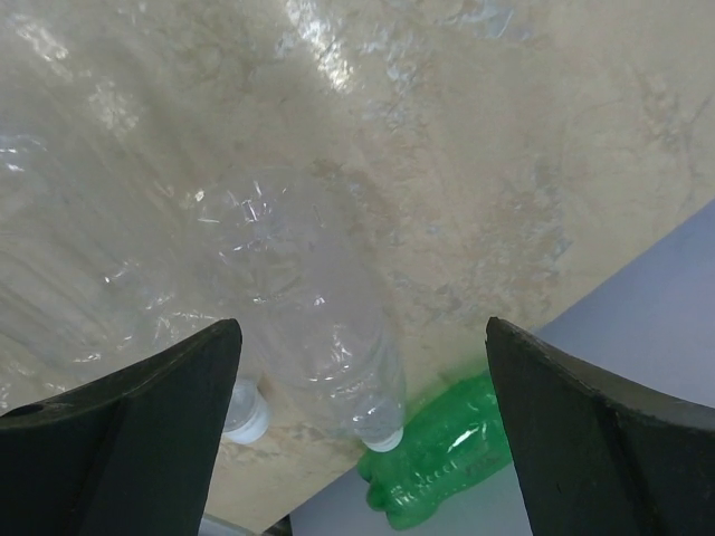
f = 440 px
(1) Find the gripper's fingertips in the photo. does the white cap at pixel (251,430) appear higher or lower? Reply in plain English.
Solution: The white cap at pixel (251,430) is lower in the photo.
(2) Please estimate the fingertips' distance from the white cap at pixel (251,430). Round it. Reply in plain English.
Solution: Close to 14 cm.
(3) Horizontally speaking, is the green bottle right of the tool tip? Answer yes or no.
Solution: yes
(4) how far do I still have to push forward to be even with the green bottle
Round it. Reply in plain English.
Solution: 2 cm from the fingertips.
